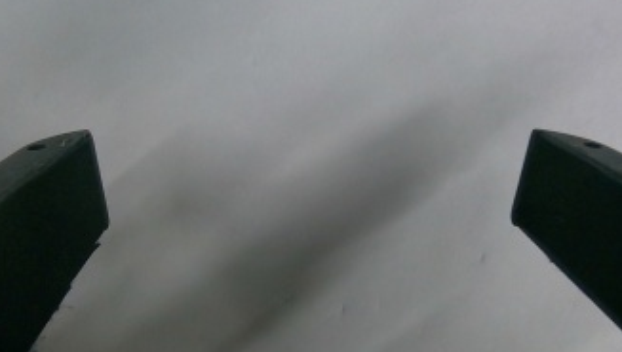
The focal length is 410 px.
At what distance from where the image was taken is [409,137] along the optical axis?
0.384 feet

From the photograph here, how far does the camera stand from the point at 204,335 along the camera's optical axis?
0.125 metres

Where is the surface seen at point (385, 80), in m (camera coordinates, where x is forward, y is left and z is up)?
(0.112, -0.020, 0.026)

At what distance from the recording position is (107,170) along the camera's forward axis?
0.360 ft

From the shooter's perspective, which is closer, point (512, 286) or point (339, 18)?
point (339, 18)

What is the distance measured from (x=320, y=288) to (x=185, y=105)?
6.6cm

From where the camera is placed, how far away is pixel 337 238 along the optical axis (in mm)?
122

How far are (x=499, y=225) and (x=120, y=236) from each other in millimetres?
111

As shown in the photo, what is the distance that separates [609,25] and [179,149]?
12.2 cm

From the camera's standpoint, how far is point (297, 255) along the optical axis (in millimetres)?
122

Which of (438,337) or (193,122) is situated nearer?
(193,122)

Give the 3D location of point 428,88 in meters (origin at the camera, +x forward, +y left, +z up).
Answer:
(0.114, -0.032, 0.024)

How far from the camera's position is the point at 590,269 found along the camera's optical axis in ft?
0.222

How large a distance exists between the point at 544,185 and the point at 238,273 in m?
0.082

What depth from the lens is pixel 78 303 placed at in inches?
4.65

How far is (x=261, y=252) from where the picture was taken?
0.120 m

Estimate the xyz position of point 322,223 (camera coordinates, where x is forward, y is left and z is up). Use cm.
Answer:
(12.0, -0.3, -1.4)

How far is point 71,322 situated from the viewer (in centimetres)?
11.9

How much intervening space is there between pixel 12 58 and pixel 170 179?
5.0cm

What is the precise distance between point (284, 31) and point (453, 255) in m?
0.082

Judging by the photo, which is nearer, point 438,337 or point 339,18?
point 339,18
